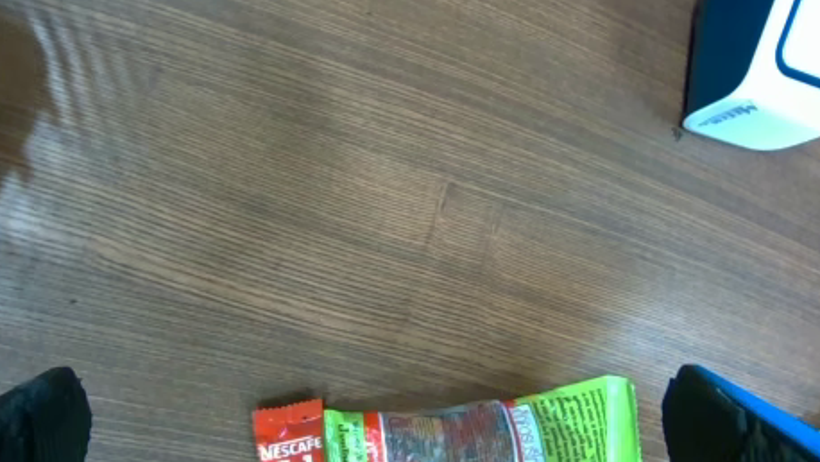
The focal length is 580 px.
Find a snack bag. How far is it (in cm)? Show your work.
Location: (530, 453)
Endpoints: (326, 459), (637, 444)
Size in the image = sqrt((637 - 326)**2 + (459 - 444)**2) = 311 px
True size ~ 16.2 cm
Depth = focal length * true size / size in the image = 580 * 16.2 / 311 = 30.2 cm
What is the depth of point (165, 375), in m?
0.276
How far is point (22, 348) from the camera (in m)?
0.260
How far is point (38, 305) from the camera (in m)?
0.264
